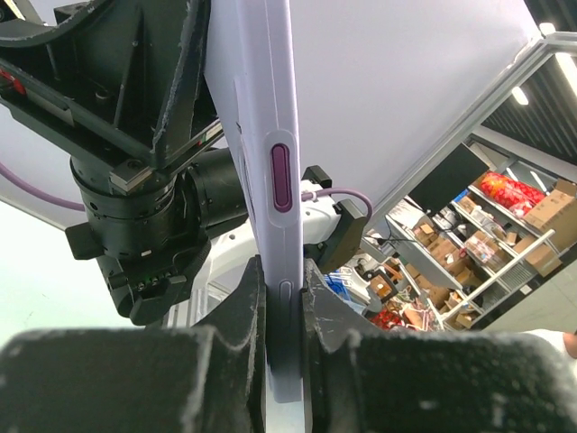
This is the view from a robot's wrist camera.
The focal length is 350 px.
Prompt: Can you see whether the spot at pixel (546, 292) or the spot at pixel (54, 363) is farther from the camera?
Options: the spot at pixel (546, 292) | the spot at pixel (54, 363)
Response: the spot at pixel (546, 292)

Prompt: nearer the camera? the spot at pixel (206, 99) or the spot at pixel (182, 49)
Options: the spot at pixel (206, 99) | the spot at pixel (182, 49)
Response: the spot at pixel (182, 49)

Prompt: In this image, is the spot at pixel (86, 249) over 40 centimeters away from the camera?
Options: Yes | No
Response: No

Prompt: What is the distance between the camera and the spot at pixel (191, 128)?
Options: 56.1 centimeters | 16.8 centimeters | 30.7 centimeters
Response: 16.8 centimeters

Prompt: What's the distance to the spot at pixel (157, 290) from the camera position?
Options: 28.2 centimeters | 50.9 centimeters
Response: 28.2 centimeters

